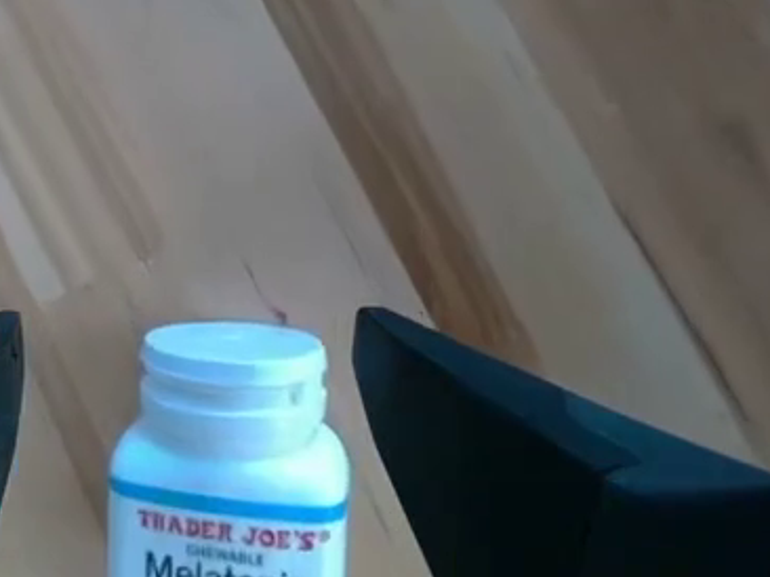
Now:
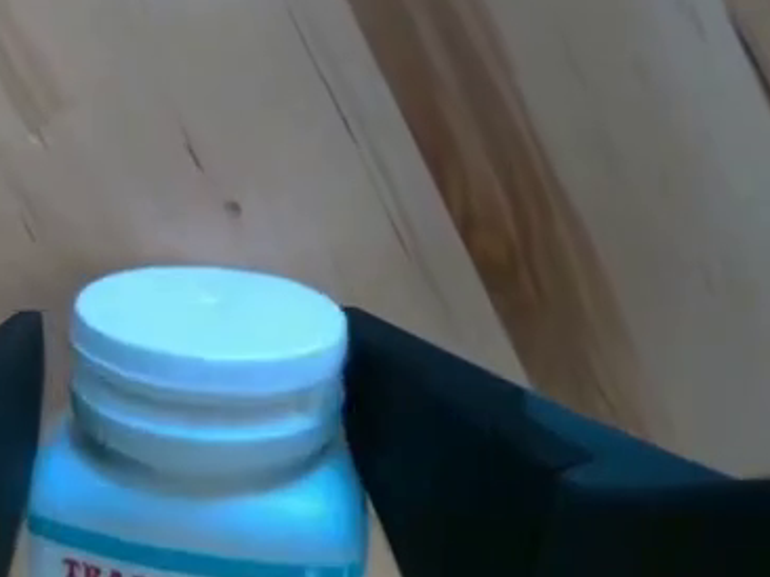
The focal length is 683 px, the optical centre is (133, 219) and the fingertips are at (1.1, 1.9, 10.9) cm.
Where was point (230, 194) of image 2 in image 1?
[278, 306]
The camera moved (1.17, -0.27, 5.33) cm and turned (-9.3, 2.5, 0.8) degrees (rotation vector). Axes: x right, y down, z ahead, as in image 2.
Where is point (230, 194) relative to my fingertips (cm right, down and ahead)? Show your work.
In image 1: (278, 306)
Lens distortion: small
Without the rotation = (278, 306) rotated by (9.3, -2.5, -0.8) degrees = (247, 193)
Parallax in x = 247 - 230 = 17 px
Pixels from centre = 247 - 133 = 114 px
Depth = (focal length * move right - pixels from centre * move ahead) / parallax = (683 * 1.17 - 114 * 5.33) / 17 = (799.11 - 607.62) / 17 = 191.49 / 17 = 11.3 cm
Right of the camera = (x - centre x) * depth / focal length = (230 - 133) * 11.3 / 683 = 1.6 cm
Down from the camera = (y - centre y) * depth / focal length = (194 - 219) * 11.3 / 683 = -0.4 cm
From the fingertips = (right, down, depth) - fingertips = (1.6, -0.4, 11.3) - (1.1, 1.9, 10.9) = (0.5, -2.3, 0.4) cm
Is that point where the fingertips would close? no
